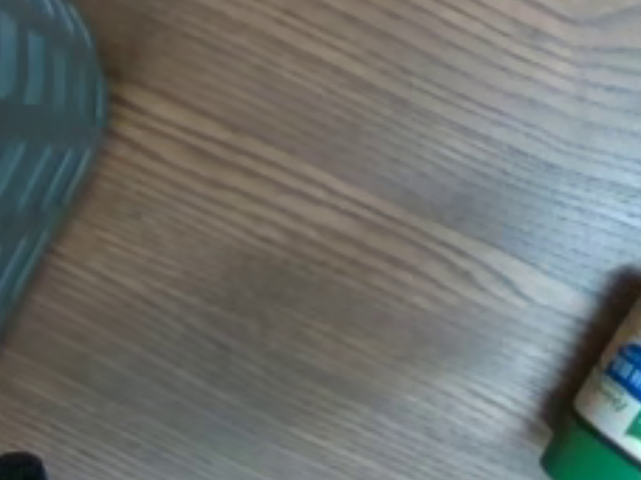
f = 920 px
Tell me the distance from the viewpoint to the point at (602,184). In this image, the depth of the point at (602,184) is roughly 35.8 cm.
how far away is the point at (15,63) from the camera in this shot The camera sees the point at (15,63) at a depth of 23.9 cm.
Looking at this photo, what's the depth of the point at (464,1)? In this image, the depth of the point at (464,1) is roughly 36.1 cm.
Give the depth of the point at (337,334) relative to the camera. From where the picture was taken, the point at (337,334) is about 37.3 cm away.
